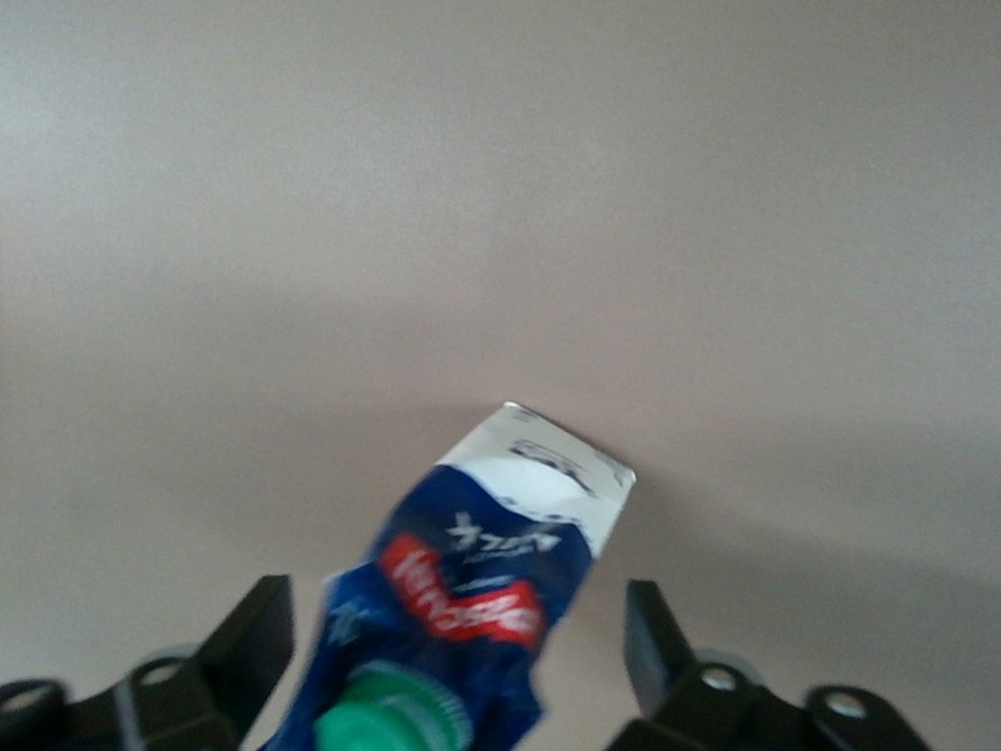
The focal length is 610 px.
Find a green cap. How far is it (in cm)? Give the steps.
Pixel: (394, 707)
Opposite edges: (335, 705), (462, 705)
Size in the image = 462 - 335 = 127 px
Actual size ≈ 2.7 cm
Depth = focal length · actual size / size in the image = 610 · 2.7 / 127 = 13.0 cm
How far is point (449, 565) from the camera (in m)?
0.165
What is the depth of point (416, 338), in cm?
32.4
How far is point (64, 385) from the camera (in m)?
0.401
